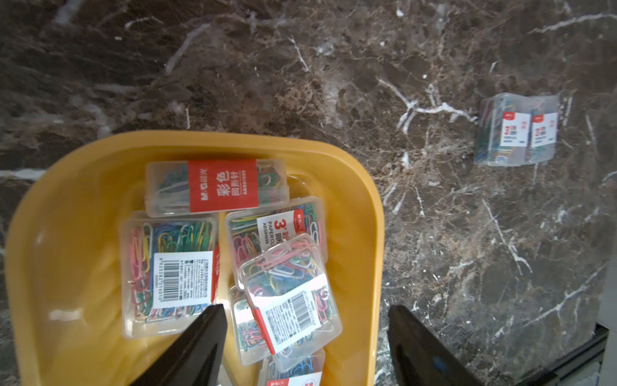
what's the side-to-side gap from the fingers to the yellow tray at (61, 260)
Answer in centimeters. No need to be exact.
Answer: Looks like 10 cm to the left.
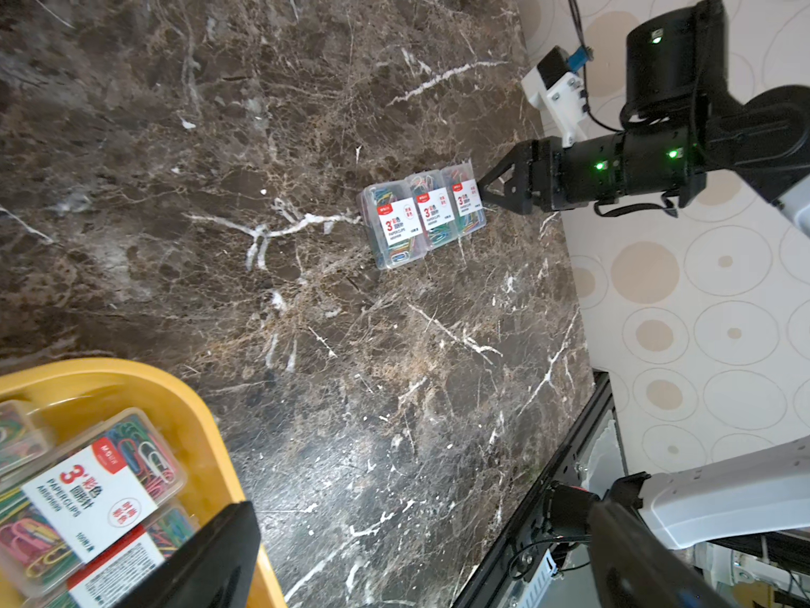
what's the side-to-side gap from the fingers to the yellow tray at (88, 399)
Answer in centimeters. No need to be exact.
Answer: Looks like 18 cm to the left.
